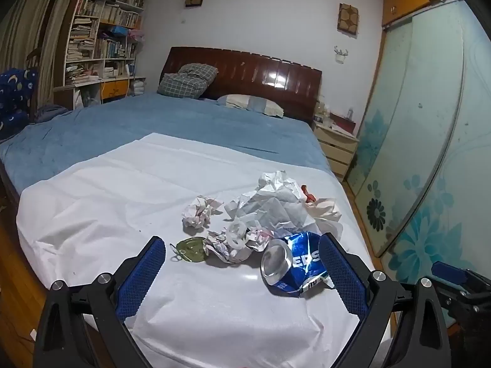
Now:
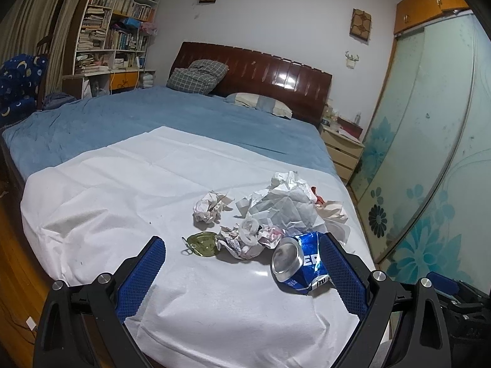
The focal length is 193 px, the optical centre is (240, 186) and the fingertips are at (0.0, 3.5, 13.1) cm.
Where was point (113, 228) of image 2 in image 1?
[103, 238]
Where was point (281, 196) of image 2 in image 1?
[267, 197]
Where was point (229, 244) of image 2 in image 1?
[216, 248]
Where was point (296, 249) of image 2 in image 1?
[284, 251]
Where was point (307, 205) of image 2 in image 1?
[295, 204]
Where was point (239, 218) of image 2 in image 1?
[228, 221]
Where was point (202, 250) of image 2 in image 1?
[191, 256]
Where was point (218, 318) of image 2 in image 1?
[207, 324]
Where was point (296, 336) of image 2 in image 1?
[289, 339]
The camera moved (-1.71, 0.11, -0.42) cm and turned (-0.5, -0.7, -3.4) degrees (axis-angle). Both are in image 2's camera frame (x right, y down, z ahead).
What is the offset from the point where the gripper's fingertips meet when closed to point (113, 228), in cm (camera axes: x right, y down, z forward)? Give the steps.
In image 1: (103, 238)
Lens distortion: too large to triangulate
Estimated depth ~ 21.9 cm
Right of the camera ~ -17.4 cm
Down from the camera ~ 5.7 cm
From the fingertips = (right, down, depth) - fingertips = (-17.4, 5.7, 21.9) - (0.0, 3.5, 13.1) = (-17.4, 2.2, 8.8) cm
Between the fingers? no
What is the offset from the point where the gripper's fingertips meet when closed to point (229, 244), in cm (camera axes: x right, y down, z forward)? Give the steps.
In image 1: (216, 248)
Lens distortion: small
With the camera's turn undone = (216, 248) rotated by (0.5, 0.7, 3.4) degrees = (215, 245)
Disparity in x = 215 - 229 = -14 px
Pixels from centre = 215 - 240 = -25 px
Depth = (focal length * move right - pixels from centre * move ahead) / disparity = (193 * (-1.71) - (-25) * (-0.42)) / (-14) = (-330.03 - 10.5) / (-14) = -340.53 / (-14) = 24.3 cm
Right of the camera ~ -1.3 cm
Down from the camera ~ 7.5 cm
From the fingertips = (right, down, depth) - fingertips = (-1.3, 7.5, 24.3) - (0.0, 3.5, 13.1) = (-1.3, 4.0, 11.2) cm
Between the fingers? no
